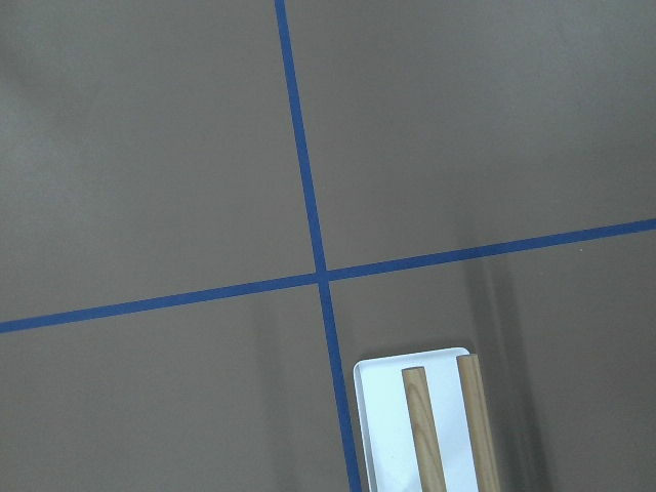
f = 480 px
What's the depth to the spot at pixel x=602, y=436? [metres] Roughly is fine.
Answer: It's 0.42 m away.
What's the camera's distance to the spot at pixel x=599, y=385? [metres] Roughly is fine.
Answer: Close to 0.43 m.
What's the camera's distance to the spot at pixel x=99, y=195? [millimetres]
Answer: Maybe 463 mm.
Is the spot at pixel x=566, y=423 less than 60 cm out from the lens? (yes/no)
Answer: yes
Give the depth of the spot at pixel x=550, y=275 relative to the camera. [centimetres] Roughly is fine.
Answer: Depth: 44 cm.
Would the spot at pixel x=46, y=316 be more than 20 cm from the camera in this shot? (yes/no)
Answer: yes
